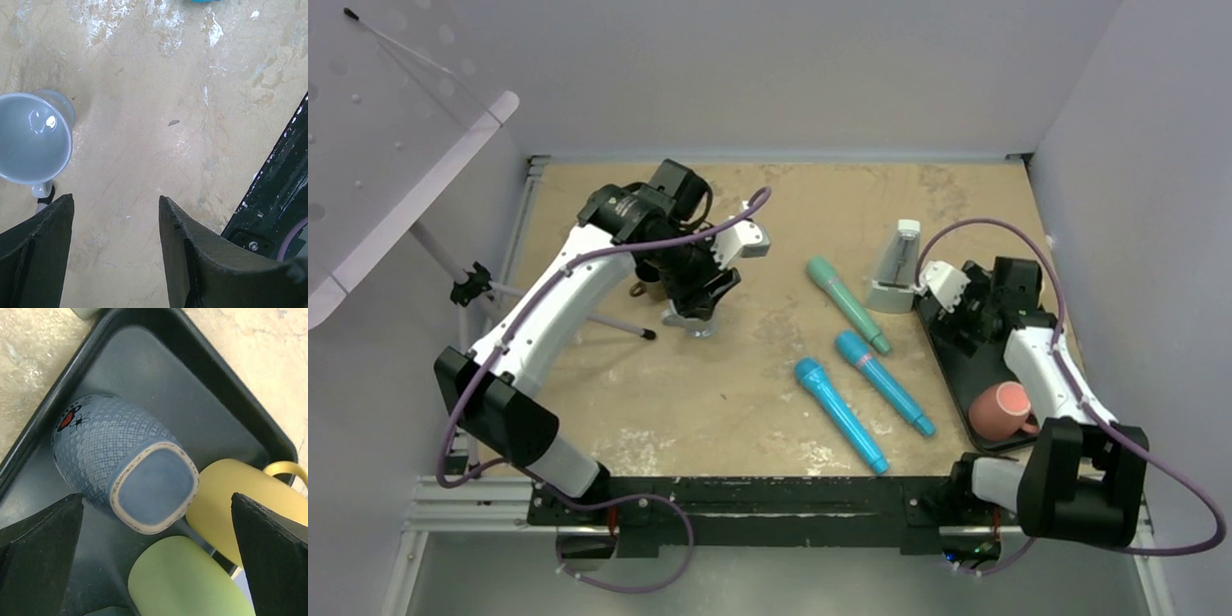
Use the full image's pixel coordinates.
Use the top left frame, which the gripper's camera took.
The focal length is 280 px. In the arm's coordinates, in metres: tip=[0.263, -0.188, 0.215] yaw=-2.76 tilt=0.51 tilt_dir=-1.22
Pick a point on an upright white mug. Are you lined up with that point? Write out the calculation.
Upright white mug: pixel (24, 138)
Going straight down, the gripper lands at: (120, 122)
Offset right in the image ≈ -0.105 m
Offset up in the image ≈ -0.010 m
Image right, in the arm's axes = (cos(yaw), sin(yaw)) = (cos(-2.76), sin(-2.76)) = (-0.928, -0.372)
Image up, in the arm's axes = (-sin(yaw), cos(yaw)) = (0.372, -0.928)
Move = offset right · image right + offset up · image up = -0.105 · (-0.928, -0.372) + (-0.010) · (0.372, -0.928) = (0.094, 0.048) m
Target = tip + move = (0.263, -0.188) + (0.094, 0.048) = (0.357, -0.140) m
Distance to move = √(0.094² + 0.048²) = 0.106 m
Lined up (within 0.02 m)? 0.106 ≥ 0.02, so no
